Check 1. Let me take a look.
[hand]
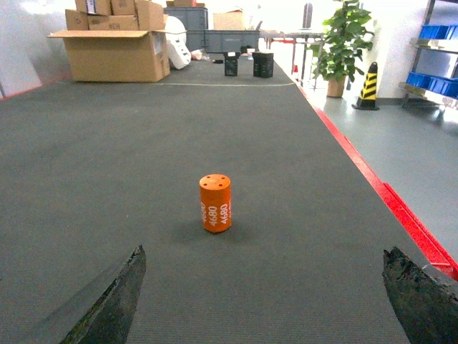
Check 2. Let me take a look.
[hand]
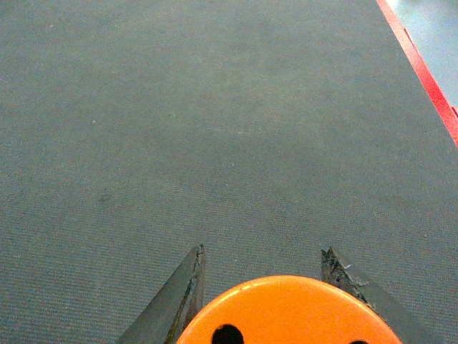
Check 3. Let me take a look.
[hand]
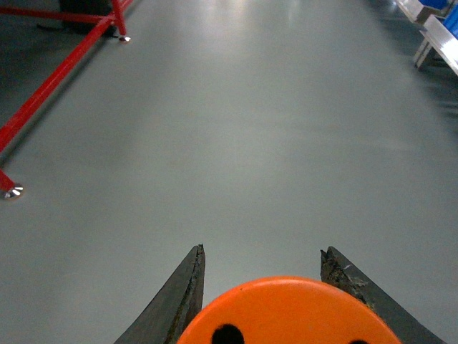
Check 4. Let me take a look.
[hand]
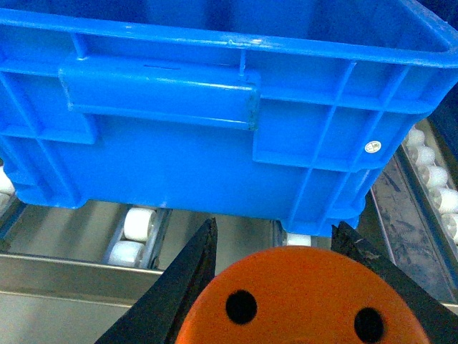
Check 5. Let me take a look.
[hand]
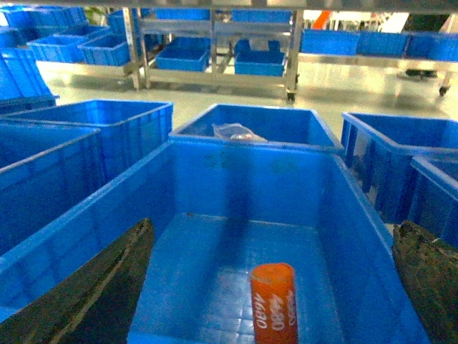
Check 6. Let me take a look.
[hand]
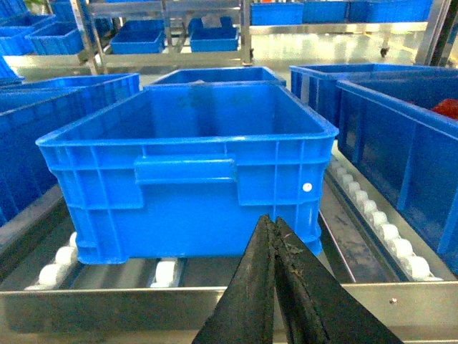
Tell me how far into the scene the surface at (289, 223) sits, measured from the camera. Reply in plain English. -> Maybe 33.2 cm.
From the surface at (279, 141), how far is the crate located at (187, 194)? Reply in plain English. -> Approximately 11.3 cm.
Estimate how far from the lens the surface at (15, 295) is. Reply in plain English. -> The depth is 30.0 cm.
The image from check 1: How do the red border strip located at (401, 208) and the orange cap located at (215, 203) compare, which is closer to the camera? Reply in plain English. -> The orange cap is the nearer one.
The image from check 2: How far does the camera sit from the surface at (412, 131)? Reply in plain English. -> 36.9 cm from the camera.
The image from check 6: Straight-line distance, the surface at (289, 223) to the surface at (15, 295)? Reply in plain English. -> I get 30.3 cm.
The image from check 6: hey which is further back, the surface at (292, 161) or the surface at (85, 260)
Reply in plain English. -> That would be the surface at (85, 260).
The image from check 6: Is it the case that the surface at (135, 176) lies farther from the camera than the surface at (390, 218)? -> no
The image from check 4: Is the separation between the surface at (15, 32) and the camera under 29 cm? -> yes
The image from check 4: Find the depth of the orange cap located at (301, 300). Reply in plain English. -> That's 5.9 cm.
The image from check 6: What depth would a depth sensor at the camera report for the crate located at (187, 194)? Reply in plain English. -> Close to 31.3 cm.
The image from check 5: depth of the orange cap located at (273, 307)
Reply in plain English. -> It's roughly 23.1 cm from the lens.
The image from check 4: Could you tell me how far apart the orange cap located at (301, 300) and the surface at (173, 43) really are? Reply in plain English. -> Around 12.3 cm.
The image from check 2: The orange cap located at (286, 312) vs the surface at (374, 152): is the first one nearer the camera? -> yes
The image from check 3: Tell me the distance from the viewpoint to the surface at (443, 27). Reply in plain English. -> Maybe 170.3 cm.
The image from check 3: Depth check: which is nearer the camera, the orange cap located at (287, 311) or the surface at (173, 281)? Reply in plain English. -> The orange cap located at (287, 311), I think.
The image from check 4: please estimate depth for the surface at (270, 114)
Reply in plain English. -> Estimated at 16.0 cm.
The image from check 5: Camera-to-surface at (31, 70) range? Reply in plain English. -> Somewhere near 99.1 cm.
